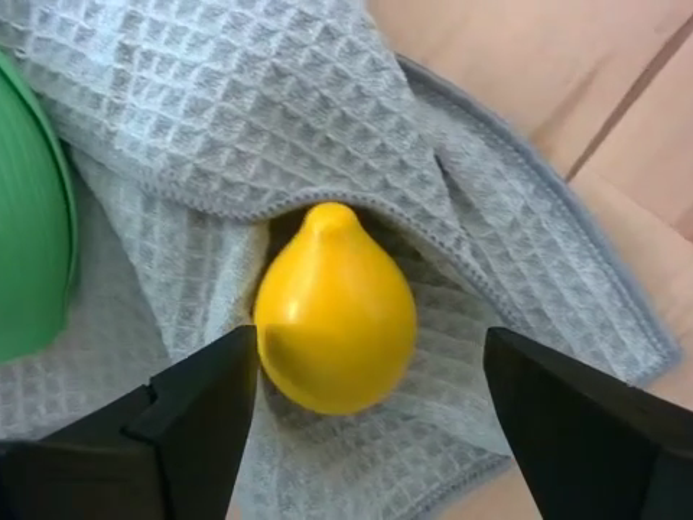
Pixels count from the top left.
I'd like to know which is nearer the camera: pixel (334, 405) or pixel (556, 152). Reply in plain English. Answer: That would be pixel (334, 405).
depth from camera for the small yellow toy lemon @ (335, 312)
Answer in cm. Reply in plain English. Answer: I'd estimate 11.8cm.
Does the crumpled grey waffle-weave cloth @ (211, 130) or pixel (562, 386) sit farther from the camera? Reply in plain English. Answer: The crumpled grey waffle-weave cloth @ (211, 130) sits farther back.
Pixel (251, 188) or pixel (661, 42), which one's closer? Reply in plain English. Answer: I'd say pixel (251, 188).
